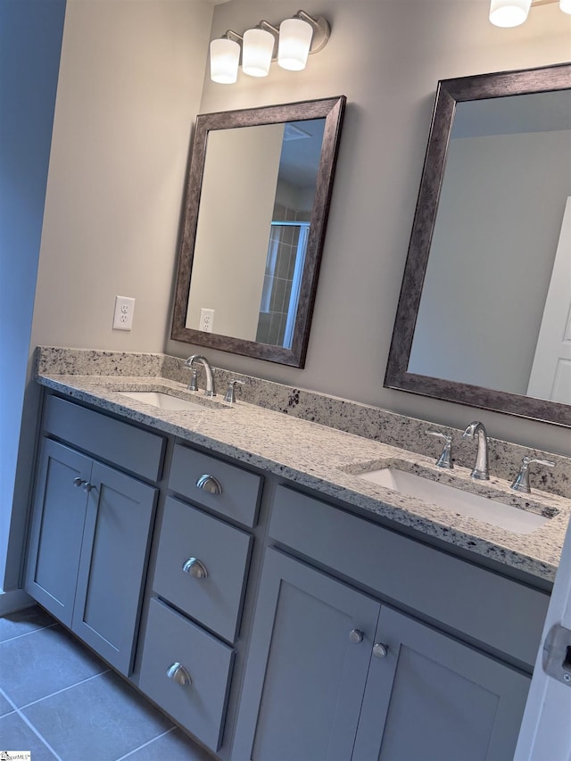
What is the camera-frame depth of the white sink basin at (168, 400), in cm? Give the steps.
Edge pixels: (119, 393), (207, 408)
Real size across the line of sight: about 31.5 cm
Size in pixels = sqrt((207 - 119)^2 + (408 - 393)^2) = 89 px
Focal length: about 560 px
Depth = focal length * real size / size in pixels = 560 * 31.5 / 89 = 198.2 cm
